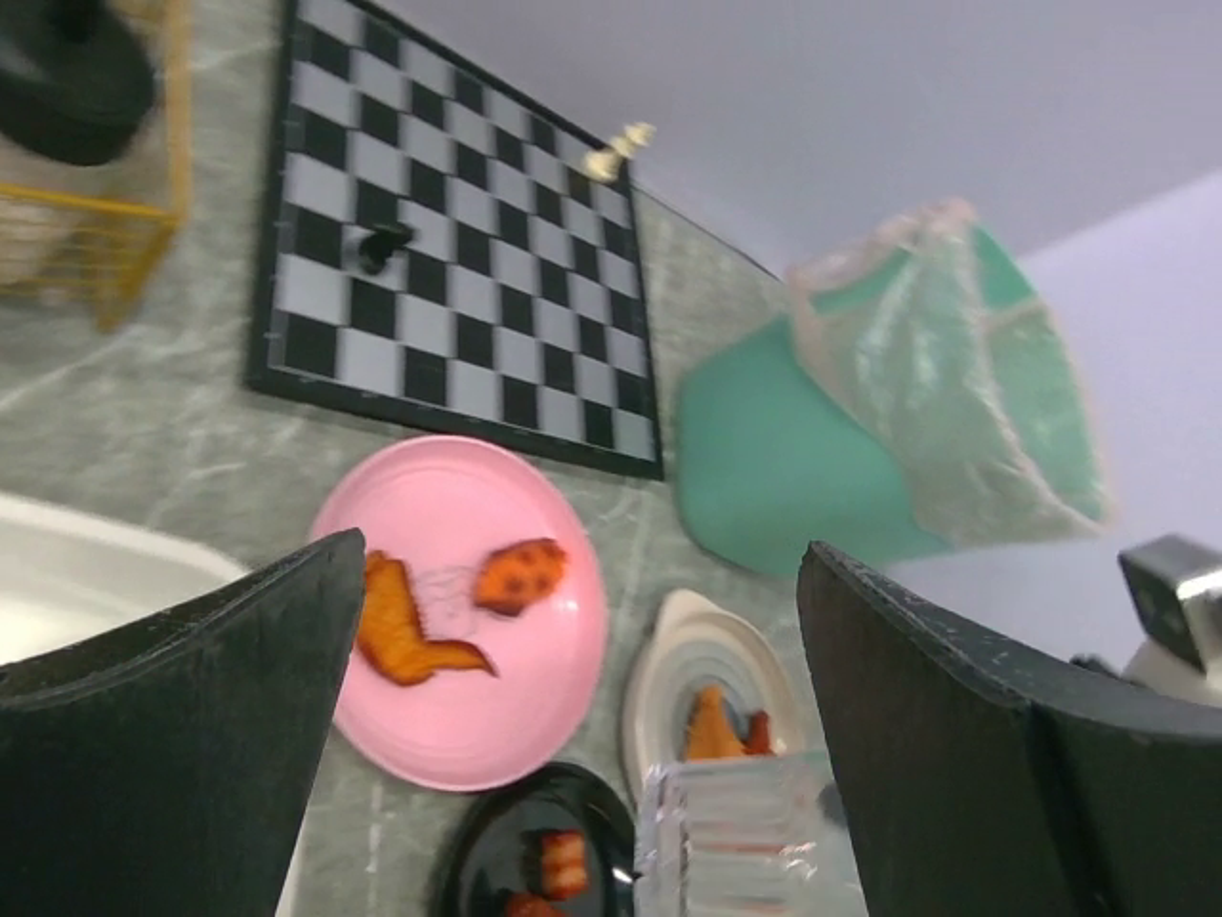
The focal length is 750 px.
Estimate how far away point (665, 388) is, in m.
0.651
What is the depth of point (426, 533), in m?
0.442
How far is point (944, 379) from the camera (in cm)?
43.5
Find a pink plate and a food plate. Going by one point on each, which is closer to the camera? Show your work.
Pink plate: at (440, 501), depth ≈ 45.3 cm
Food plate: at (701, 644), depth ≈ 57.2 cm
Comparison: 45.3 < 57.2
Closer: pink plate
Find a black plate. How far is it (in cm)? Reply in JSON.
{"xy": [489, 860], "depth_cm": 40.3}
